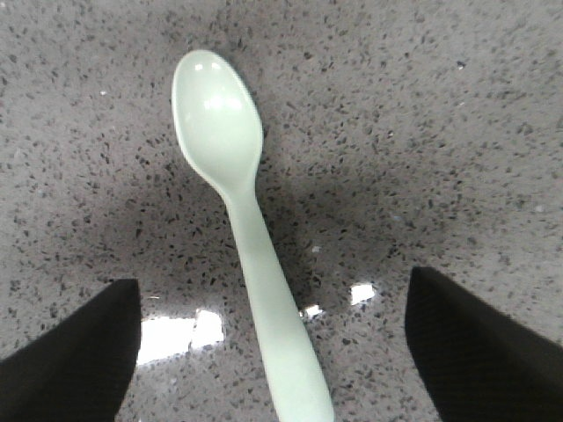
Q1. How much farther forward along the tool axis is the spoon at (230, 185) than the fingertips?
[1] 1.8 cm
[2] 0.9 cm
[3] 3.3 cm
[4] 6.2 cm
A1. 4

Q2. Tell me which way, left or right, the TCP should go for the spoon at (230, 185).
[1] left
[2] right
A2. 1

